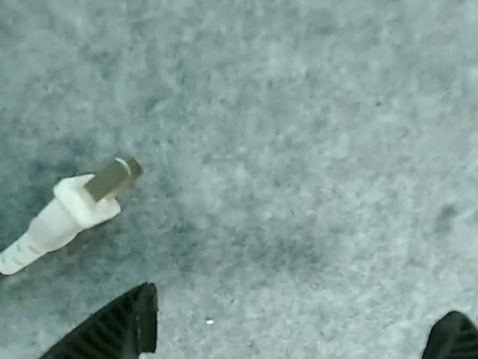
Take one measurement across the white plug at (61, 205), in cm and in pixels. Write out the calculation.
Actual size: about 1.3 cm
Endpoints: (53, 190), (77, 233)
Apparent size = sqrt((77 - 53)^2 + (233 - 190)^2) = 49 px
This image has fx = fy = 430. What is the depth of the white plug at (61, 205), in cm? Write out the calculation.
Distance = focal length * actual size / apparent size = 430 * 1.3 / 49 = 11.4 cm
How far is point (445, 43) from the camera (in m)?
0.124
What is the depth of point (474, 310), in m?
0.146
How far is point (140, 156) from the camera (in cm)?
13.0
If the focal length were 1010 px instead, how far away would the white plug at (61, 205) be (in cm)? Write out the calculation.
Distance = focal length * actual size / apparent size = 1010 * 1.3 / 49 = 26.8 cm
